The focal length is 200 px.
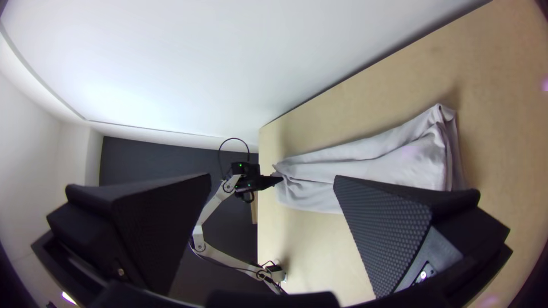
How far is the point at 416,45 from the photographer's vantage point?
0.975ft

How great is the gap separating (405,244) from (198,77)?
24.14 inches

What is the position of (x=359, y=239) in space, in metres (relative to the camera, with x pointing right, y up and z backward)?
(0.041, -0.052, -0.076)

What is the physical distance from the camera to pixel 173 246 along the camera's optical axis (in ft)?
0.212

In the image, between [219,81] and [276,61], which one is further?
[219,81]

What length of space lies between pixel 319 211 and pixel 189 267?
5.615ft

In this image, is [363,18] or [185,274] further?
[185,274]

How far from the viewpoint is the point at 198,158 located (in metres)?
1.828

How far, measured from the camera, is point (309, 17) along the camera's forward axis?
1.099 feet

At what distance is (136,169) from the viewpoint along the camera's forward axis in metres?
1.530

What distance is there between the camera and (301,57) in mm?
471

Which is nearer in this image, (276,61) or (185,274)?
(276,61)

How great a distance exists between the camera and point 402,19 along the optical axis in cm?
29.1

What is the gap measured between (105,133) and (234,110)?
1.435 metres

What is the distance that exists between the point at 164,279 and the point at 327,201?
1.700 ft

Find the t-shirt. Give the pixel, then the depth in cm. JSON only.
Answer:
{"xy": [377, 165], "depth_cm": 38.1}

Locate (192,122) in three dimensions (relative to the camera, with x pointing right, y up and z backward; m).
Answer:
(-0.442, 0.040, -1.010)

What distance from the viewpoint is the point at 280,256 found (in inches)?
27.25
